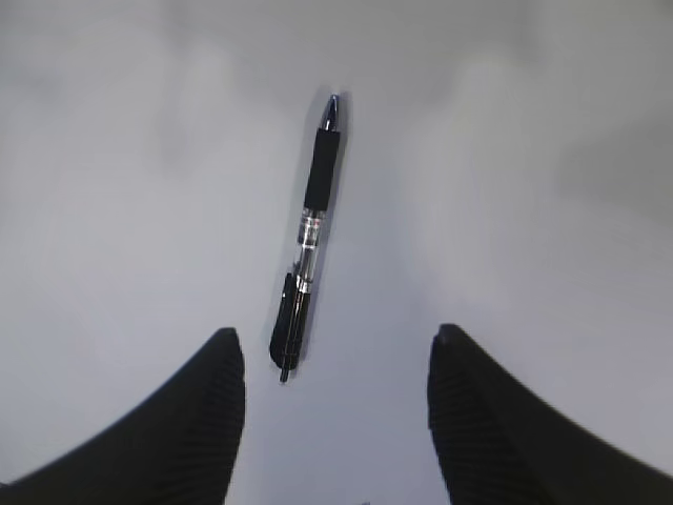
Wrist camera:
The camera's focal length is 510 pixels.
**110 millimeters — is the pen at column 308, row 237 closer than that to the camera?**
no

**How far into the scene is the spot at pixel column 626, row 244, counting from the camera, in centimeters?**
24.1 centimeters

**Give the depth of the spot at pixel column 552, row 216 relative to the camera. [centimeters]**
24.2 centimeters

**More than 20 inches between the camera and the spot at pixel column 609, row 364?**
no

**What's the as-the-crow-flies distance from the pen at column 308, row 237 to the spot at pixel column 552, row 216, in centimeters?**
11.5 centimeters

